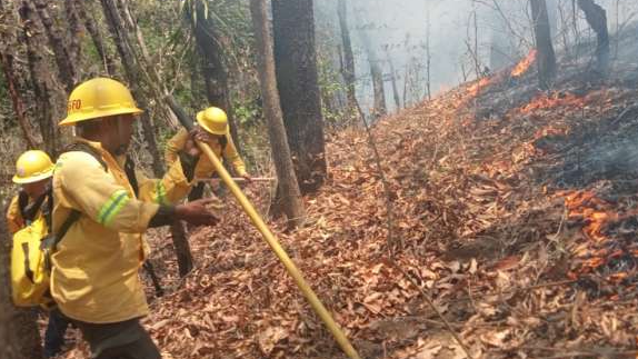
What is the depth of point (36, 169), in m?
4.65
